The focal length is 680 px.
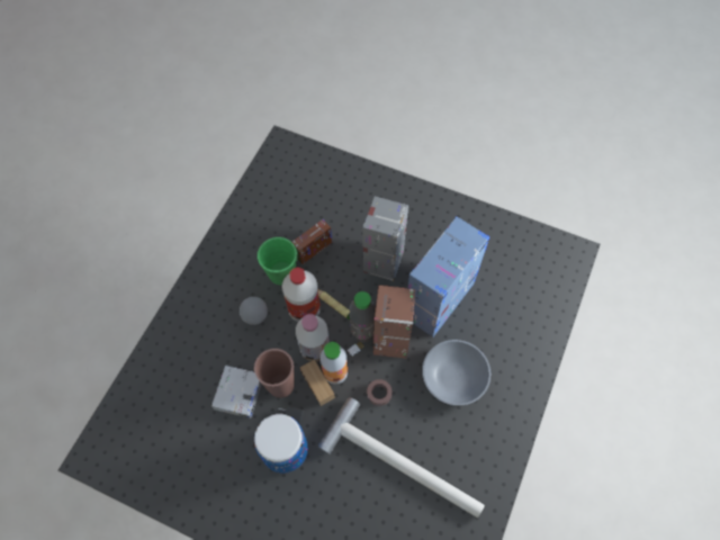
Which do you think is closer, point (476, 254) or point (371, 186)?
point (476, 254)

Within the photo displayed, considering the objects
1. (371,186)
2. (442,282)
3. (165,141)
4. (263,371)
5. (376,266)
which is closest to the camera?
(442,282)

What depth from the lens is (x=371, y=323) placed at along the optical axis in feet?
4.285

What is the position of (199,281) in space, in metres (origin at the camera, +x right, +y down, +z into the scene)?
(-0.342, 0.025, 1.445)

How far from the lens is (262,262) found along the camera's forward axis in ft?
4.575

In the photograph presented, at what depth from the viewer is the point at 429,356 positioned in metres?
1.334

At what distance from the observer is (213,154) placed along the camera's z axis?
8.911ft

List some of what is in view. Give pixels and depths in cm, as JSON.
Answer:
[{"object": "box", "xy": [313, 241], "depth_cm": 141.5}, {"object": "cup", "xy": [276, 371], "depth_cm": 133.6}, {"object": "bottle", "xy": [362, 317], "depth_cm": 127.4}]

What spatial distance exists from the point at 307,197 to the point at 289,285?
0.311 meters

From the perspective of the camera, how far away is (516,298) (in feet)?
4.665

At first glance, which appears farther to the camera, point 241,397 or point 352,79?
point 352,79

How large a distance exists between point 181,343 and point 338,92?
68.50 inches

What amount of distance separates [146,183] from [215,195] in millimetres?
280

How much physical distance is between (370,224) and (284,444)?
16.97 inches

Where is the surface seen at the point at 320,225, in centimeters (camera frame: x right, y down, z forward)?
(-8.4, -9.3, 142.7)

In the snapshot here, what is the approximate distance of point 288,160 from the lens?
158.2 cm

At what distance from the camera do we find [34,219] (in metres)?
2.589

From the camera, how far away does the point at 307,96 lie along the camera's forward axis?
2.844 metres
